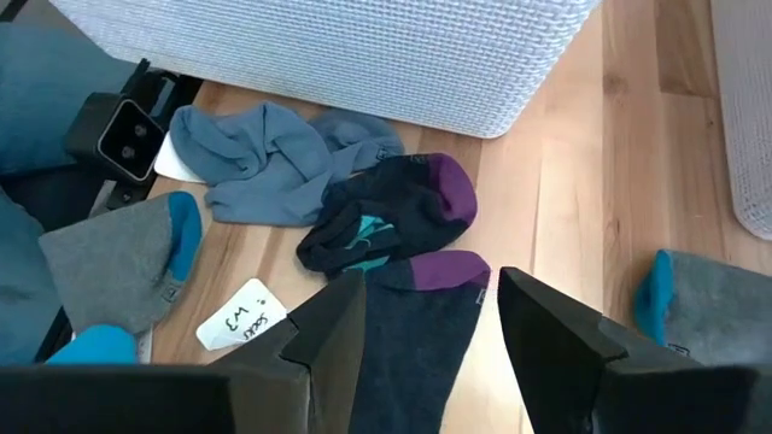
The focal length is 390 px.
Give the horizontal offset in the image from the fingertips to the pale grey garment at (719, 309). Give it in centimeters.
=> 18.5 centimeters to the right
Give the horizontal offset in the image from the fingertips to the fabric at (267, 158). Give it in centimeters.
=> 9.7 centimeters to the left
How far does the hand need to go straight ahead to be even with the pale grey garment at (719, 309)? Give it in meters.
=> 0.101 meters
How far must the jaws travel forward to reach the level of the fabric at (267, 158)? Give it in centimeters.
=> 17.4 centimeters
